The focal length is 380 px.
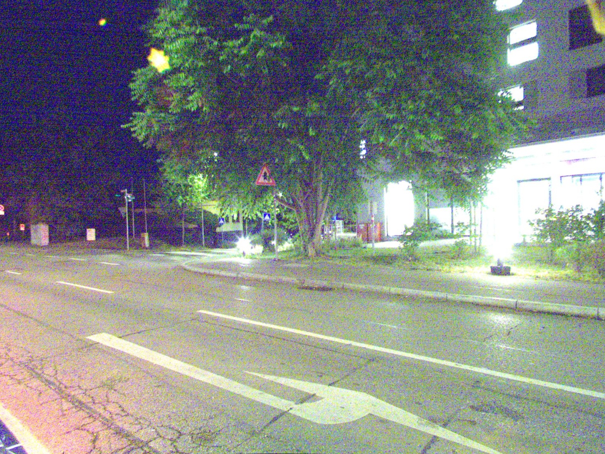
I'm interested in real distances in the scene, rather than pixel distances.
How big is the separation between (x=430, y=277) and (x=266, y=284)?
3800mm

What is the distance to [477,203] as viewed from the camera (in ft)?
34.3

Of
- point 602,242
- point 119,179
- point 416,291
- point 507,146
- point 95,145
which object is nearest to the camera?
point 416,291

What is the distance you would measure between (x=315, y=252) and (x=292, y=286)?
419 centimetres

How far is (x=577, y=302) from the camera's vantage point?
6.27m

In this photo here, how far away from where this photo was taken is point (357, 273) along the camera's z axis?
381 inches

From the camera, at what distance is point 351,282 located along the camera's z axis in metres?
8.57

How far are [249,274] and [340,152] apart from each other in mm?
4121

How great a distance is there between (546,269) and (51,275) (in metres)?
14.0

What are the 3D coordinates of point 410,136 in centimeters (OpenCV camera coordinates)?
(240, -196, 858)

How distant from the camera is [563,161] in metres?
17.9

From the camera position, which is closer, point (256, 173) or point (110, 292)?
point (110, 292)

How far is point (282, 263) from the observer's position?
12.0 m

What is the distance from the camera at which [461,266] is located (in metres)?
10.3

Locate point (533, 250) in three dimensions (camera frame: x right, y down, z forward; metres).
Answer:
(8.01, 0.80, 13.59)

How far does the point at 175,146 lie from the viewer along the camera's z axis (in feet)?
36.9

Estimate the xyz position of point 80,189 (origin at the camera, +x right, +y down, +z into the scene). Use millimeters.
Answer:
(-17357, -2870, 28591)

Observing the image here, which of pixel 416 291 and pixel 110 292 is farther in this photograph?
pixel 110 292

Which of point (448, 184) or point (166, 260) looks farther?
point (166, 260)

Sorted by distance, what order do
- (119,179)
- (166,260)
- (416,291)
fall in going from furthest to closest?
(119,179)
(166,260)
(416,291)

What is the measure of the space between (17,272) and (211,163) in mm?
7565

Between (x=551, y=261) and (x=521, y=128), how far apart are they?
3.69 m

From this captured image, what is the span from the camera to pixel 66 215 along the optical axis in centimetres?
2829
